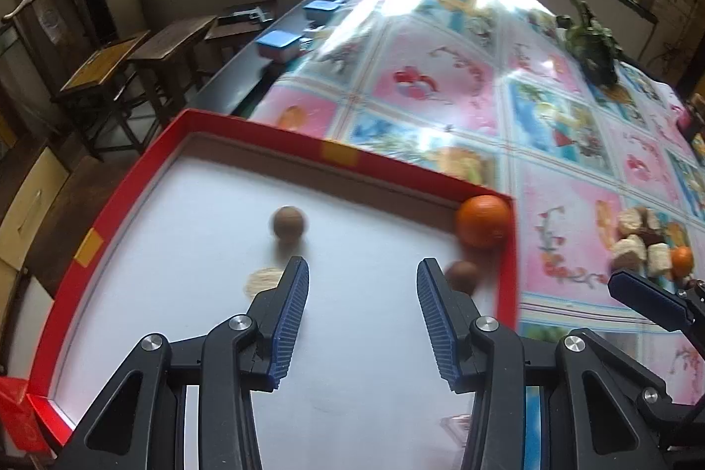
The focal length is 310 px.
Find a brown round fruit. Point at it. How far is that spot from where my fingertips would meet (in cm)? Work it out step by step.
Where the fingertips would meet: pixel (360, 274), depth ≈ 13.1 cm
Brown round fruit: pixel (289, 220), depth ≈ 17.0 cm
Ahead = object depth − fingertip depth = 17.0 − 13.1 = 3.9 cm
Right of the fingertips ≈ -4.1 cm
Down from the fingertips ≈ -2.0 cm
Distance = √(ahead² + right² + down²) = √(3.9² + (-4.1)² + (-2.0)²) = 6.0 cm
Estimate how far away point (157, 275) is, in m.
0.159
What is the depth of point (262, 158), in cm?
22.1
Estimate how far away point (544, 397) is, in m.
0.060
